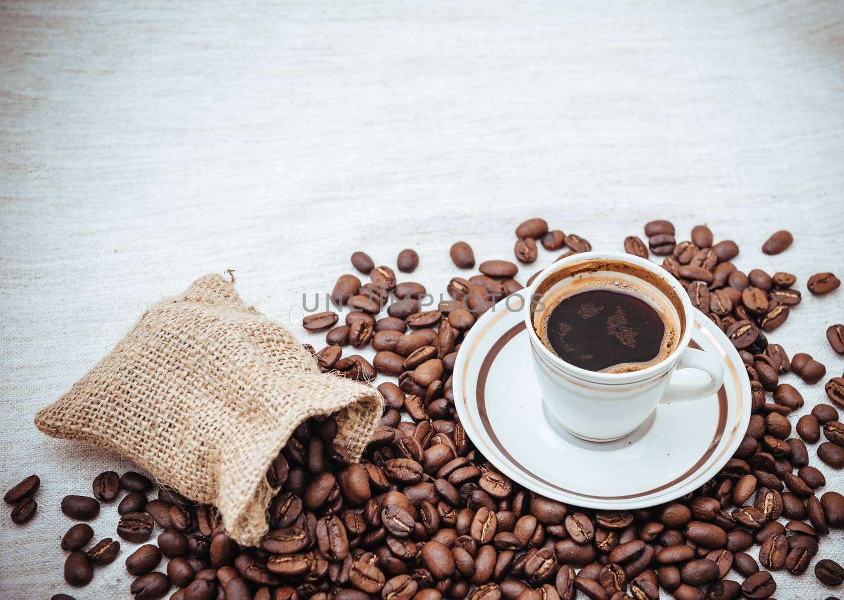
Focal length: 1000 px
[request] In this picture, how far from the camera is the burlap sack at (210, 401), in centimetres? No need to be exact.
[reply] Roughly 37 cm.
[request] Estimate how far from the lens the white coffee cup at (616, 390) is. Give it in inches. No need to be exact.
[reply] 13 in.
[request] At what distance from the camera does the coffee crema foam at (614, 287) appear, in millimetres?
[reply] Its depth is about 373 mm.
